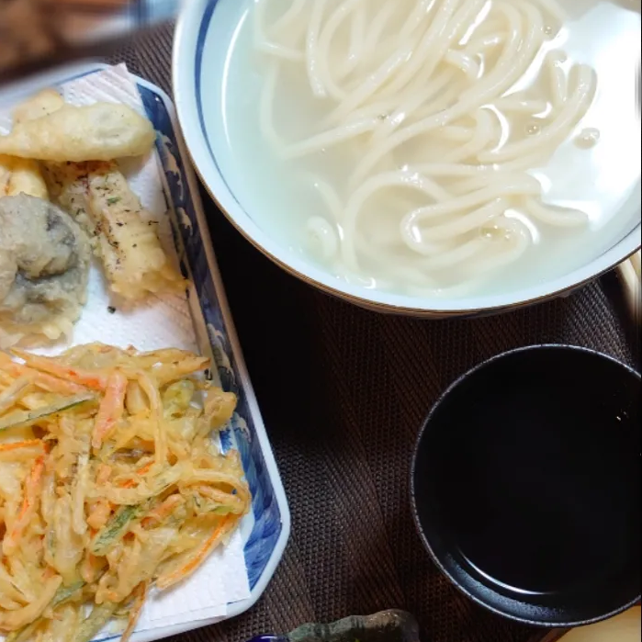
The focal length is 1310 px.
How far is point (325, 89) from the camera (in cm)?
45.6
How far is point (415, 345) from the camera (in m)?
0.52
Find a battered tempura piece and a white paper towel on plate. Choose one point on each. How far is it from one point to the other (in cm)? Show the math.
Battered tempura piece: pixel (76, 135), depth ~ 49.1 cm
White paper towel on plate: pixel (113, 332), depth ~ 51.7 cm
Difference across the image ~ 7.2 cm
Depth difference = 51.7 - 49.1 = 2.6 cm
Straight-line distance = sqrt(difference across the image**2 + depth difference**2) = sqrt(7.2**2 + 2.6**2) = 7.7 cm
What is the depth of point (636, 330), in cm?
50.7
